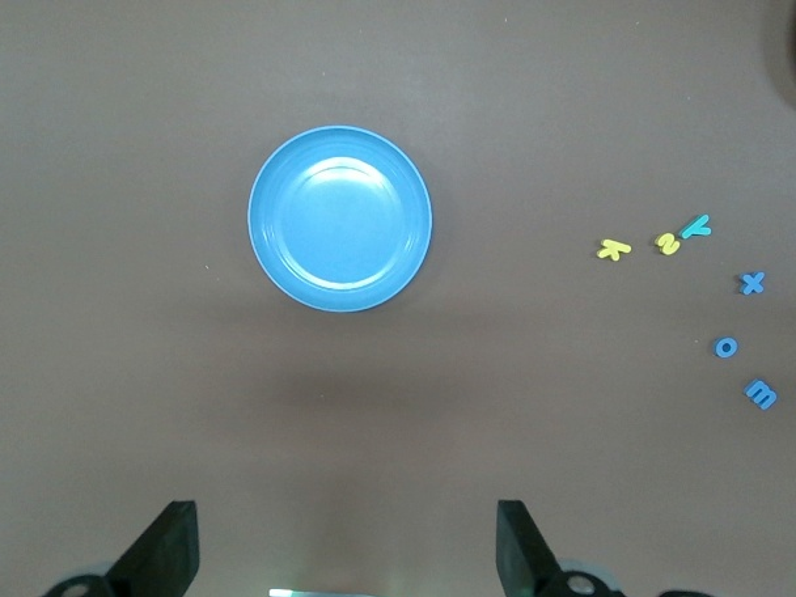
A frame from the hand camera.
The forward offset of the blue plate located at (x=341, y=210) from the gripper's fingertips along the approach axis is 16 in.
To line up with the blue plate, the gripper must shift left.
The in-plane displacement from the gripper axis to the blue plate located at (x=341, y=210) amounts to 1 in left and 6 in up.
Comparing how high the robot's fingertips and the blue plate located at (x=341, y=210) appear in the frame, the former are lower.
